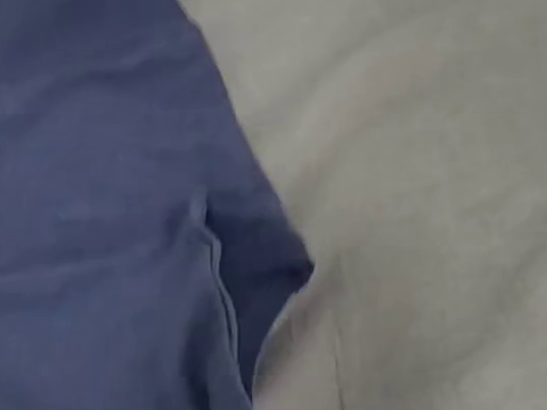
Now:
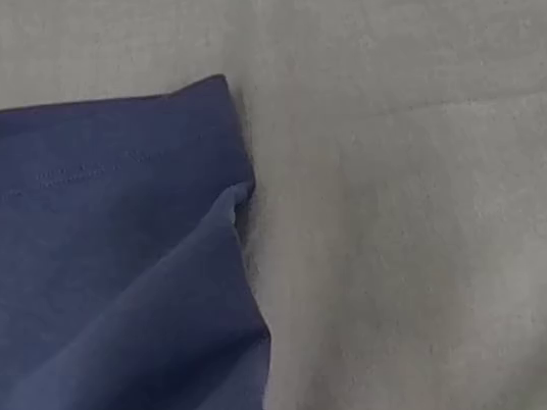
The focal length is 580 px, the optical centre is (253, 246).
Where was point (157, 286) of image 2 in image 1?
[57, 66]
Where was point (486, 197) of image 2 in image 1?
[236, 33]
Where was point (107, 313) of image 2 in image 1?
[33, 79]
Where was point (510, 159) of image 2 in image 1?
[256, 18]
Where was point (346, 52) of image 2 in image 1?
out of view
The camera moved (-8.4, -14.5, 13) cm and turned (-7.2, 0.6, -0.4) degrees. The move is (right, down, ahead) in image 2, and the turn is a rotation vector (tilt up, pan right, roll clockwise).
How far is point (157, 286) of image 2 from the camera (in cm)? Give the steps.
Match in image 1: (57, 66)
Lens distortion: too large to triangulate
Depth ~ 14.8 cm
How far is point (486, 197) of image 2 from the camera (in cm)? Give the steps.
Match in image 1: (236, 33)
Lens distortion: too large to triangulate
Depth ~ 16.9 cm
